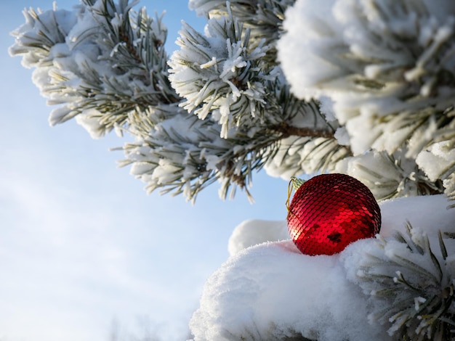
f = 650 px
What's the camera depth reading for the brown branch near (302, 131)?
about 797 millimeters
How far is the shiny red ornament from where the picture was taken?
about 532 millimeters
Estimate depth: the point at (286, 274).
about 506 millimeters
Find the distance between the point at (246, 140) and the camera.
about 776 millimeters
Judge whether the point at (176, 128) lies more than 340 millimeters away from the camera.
yes
